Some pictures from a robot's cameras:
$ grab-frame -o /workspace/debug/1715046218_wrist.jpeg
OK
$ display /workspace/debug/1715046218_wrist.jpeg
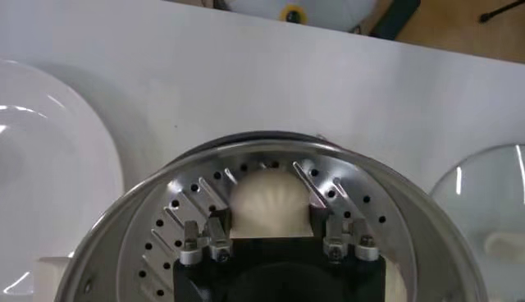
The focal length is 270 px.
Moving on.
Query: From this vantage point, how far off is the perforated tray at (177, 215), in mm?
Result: Around 243 mm.
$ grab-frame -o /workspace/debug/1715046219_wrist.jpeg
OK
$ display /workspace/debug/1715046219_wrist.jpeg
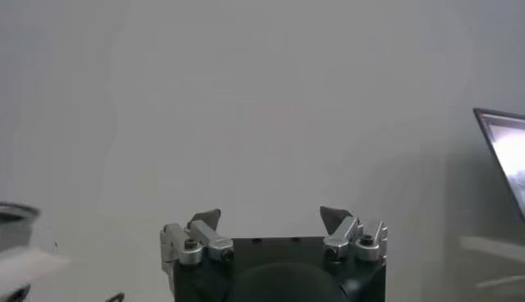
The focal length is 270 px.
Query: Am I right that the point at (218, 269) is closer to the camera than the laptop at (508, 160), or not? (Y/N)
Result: Y.
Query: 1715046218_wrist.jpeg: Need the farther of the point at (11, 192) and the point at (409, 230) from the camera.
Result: Probably the point at (11, 192).
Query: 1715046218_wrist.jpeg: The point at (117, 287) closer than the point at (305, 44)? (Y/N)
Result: Y.
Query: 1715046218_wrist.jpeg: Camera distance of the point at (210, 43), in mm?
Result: Roughly 360 mm.
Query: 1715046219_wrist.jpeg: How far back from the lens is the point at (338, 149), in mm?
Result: Depth: 559 mm.
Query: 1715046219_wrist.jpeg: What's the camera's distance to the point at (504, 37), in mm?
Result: Around 652 mm.
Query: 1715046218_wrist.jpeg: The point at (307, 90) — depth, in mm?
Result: 373 mm.
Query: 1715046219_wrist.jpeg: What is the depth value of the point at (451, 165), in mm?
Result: The camera is 597 mm from the point at (451, 165).
